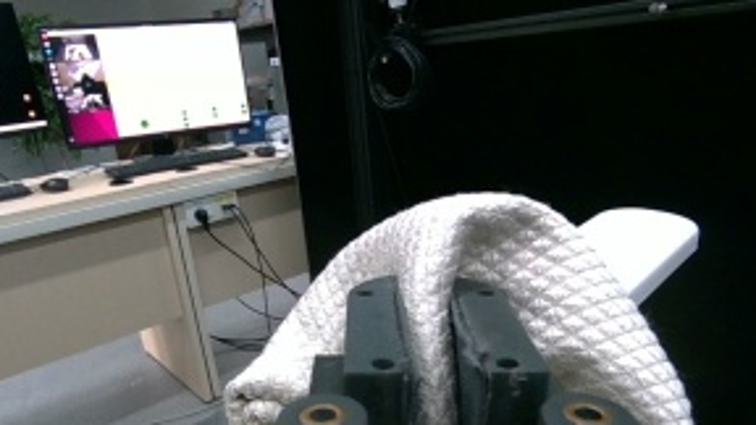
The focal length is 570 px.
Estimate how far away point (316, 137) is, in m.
1.527
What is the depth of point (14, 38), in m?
1.636
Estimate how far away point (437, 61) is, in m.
1.365
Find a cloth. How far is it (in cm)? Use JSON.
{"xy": [489, 237], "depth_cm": 11.1}
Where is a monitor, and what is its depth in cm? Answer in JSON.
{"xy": [145, 77], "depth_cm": 181.2}
